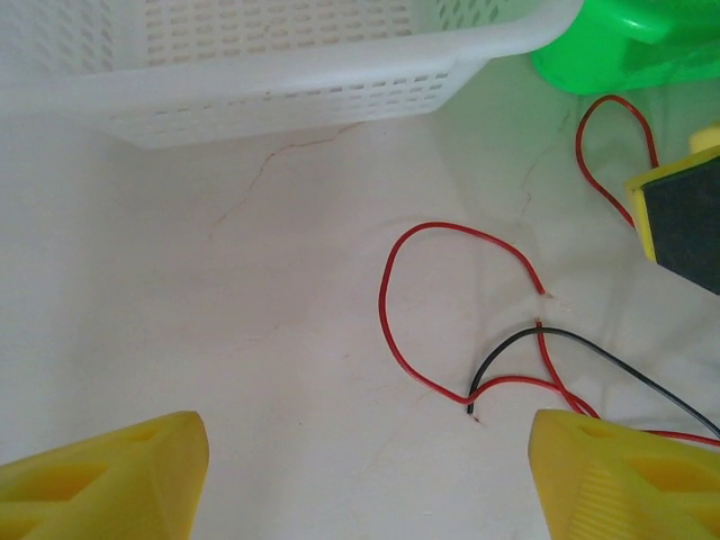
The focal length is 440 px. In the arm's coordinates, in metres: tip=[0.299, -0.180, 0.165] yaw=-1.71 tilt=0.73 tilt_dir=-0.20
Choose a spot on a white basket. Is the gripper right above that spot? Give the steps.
White basket: pixel (159, 73)
Spot straight below the gripper: (353, 410)
Gap right in the picture: about -0.074 m
Gap up in the picture: about 0.122 m
Picture right, in the arm's axes = (cos(yaw), sin(yaw)) = (cos(-1.71), sin(-1.71)) = (-0.139, -0.990)
Picture up, in the arm's axes = (-sin(yaw), cos(yaw)) = (0.990, -0.139)
Move = gap right * picture right + gap up * picture up = -0.074 * (-0.139, -0.990) + 0.122 * (0.990, -0.139) = (0.131, 0.056) m
New position = tip + move = (0.299, -0.180) + (0.131, 0.056) = (0.430, -0.124) m
Length of the move = sqrt(0.131^2 + 0.056^2) = 0.142 m
Lined up (within 0.02 m)? 0.142 >= 0.02, so no
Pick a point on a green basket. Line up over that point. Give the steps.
Green basket: pixel (613, 42)
Spot straight below the gripper: (353, 410)
Gap right in the picture: about 0.124 m
Gap up in the picture: about 0.169 m
Picture right, in the arm's axes = (cos(yaw), sin(yaw)) = (cos(-1.71), sin(-1.71)) = (-0.139, -0.990)
Picture up, in the arm's axes = (-sin(yaw), cos(yaw)) = (0.990, -0.139)
Move = gap right * picture right + gap up * picture up = 0.124 * (-0.139, -0.990) + 0.169 * (0.990, -0.139) = (0.150, -0.146) m
New position = tip + move = (0.299, -0.180) + (0.150, -0.146) = (0.449, -0.326) m
Length of the move = sqrt(0.150^2 + (-0.146)^2) = 0.209 m
Lined up already (within 0.02 m)? 0.209 >= 0.02, so no
